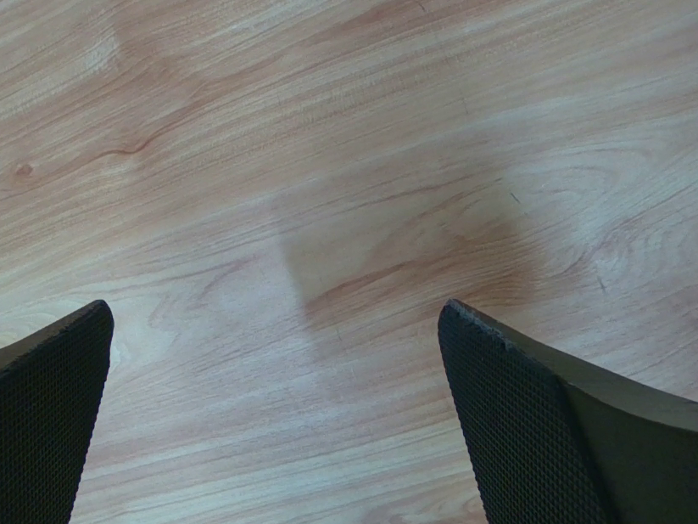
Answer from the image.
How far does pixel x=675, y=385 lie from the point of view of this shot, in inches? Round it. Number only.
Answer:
8
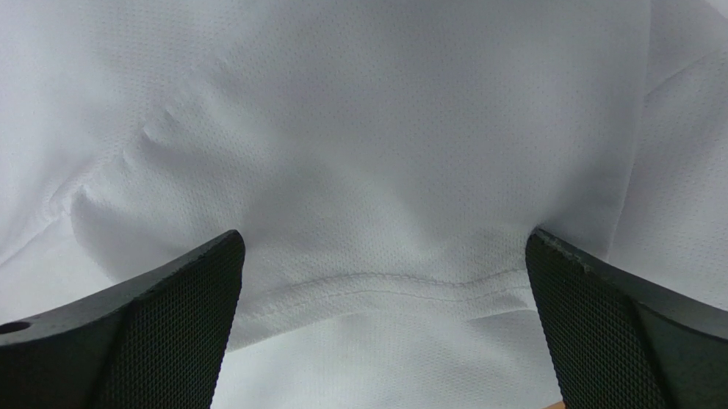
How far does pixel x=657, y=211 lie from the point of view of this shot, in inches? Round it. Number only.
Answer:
5
